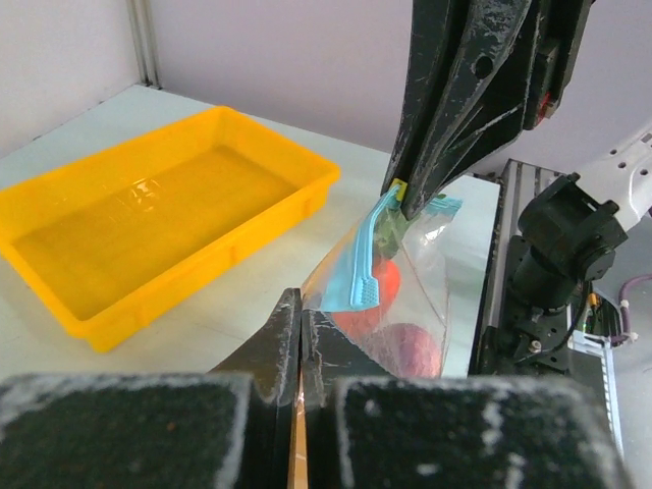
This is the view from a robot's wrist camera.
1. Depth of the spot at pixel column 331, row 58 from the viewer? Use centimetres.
75 centimetres
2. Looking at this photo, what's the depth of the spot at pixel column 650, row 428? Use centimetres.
42 centimetres
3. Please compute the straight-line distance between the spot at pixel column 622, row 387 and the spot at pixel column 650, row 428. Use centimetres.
4 centimetres
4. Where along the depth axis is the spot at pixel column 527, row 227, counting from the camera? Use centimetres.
46 centimetres
